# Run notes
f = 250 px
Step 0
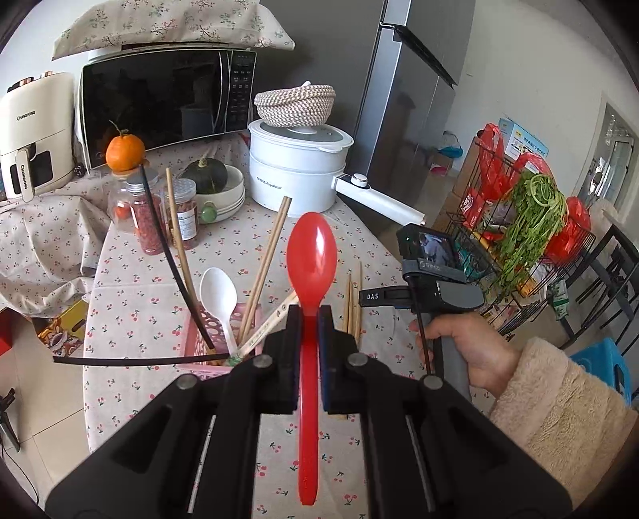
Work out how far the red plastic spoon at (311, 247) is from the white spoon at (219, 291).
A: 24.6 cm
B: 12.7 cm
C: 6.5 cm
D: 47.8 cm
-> B
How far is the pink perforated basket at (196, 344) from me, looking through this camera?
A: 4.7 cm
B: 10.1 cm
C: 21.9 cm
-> C
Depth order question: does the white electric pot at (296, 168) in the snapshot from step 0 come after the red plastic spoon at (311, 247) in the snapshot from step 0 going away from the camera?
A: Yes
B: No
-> A
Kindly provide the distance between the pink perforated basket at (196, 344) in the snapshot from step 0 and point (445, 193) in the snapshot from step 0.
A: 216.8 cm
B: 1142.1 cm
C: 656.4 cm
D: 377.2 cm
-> A
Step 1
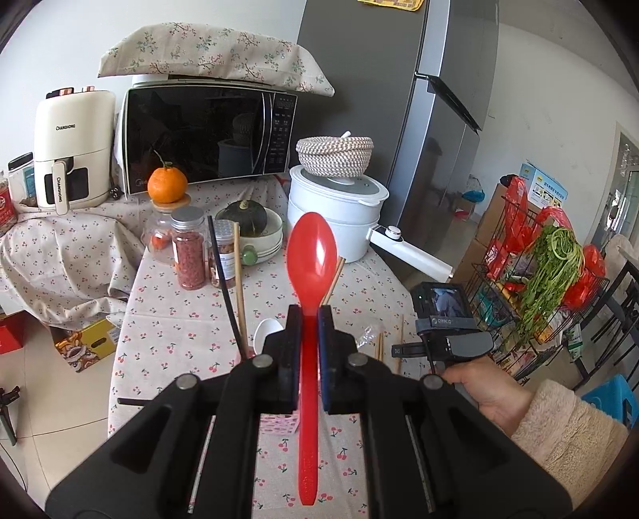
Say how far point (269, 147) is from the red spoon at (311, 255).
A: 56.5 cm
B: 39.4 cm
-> A
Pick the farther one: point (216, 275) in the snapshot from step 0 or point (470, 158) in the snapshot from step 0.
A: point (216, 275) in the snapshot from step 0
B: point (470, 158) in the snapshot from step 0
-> B
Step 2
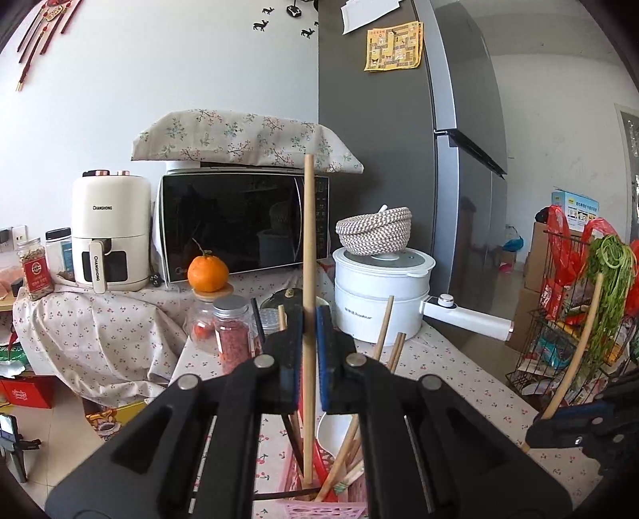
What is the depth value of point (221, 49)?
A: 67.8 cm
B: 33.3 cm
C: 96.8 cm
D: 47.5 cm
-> A
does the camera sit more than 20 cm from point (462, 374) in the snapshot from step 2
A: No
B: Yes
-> B
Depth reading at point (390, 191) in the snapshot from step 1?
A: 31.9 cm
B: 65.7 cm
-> B
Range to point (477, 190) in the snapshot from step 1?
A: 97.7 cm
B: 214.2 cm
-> B
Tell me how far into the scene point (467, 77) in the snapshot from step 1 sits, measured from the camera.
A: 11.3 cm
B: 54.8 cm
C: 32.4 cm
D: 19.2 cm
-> B
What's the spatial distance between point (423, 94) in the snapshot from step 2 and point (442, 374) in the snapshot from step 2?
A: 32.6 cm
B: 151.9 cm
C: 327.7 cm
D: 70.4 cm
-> D
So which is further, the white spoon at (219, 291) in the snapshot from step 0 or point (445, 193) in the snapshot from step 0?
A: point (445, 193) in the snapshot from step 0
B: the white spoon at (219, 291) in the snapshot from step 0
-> A
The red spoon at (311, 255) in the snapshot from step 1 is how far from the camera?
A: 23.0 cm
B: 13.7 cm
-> B
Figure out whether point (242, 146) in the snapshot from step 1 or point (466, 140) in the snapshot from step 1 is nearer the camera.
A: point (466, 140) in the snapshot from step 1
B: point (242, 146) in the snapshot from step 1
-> B
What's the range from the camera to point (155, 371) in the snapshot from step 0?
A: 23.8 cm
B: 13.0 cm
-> A
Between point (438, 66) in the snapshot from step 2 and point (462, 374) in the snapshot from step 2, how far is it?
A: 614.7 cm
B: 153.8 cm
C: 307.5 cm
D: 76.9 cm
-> D
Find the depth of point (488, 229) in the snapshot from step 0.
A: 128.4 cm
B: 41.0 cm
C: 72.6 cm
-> B
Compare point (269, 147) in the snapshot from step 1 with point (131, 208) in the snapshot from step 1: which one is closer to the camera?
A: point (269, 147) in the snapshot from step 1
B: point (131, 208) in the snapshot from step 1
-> B
